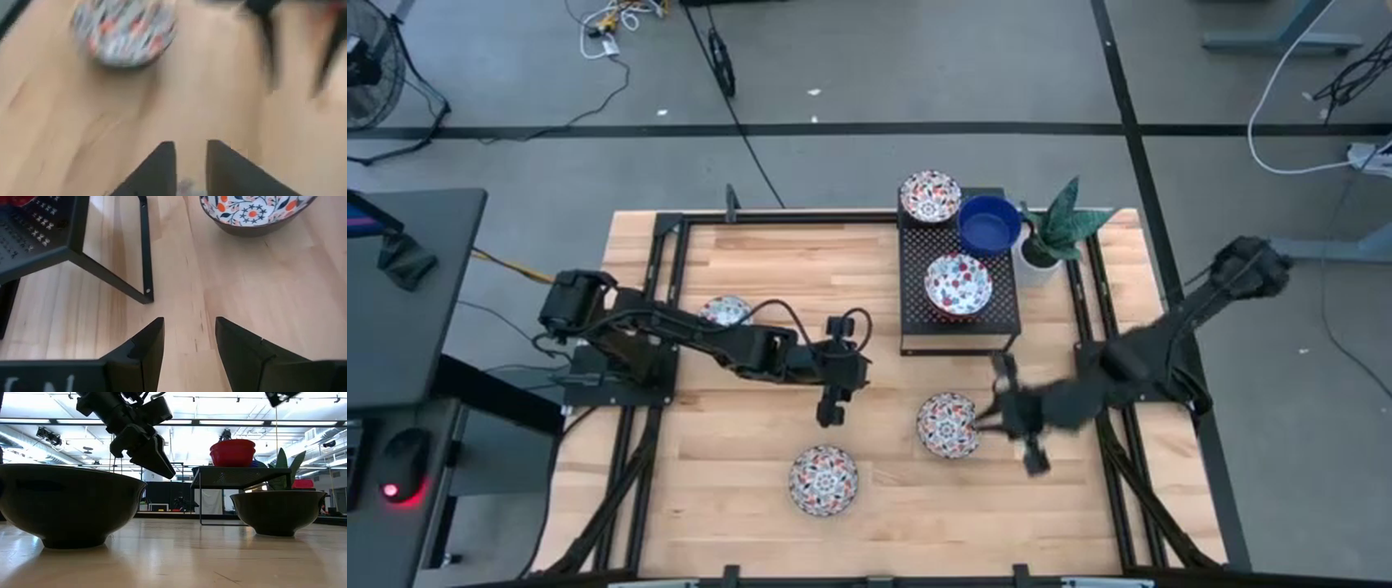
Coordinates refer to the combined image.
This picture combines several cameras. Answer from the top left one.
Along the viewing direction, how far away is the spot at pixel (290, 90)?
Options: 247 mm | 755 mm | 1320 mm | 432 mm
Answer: 432 mm
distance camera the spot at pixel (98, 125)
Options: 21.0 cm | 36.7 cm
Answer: 36.7 cm
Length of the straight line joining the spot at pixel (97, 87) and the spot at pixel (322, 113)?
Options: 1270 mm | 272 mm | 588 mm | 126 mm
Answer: 272 mm
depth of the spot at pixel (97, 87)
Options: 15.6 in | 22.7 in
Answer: 15.6 in
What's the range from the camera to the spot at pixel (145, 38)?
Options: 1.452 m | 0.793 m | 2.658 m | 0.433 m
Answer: 0.433 m
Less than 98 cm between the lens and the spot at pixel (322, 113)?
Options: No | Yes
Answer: Yes
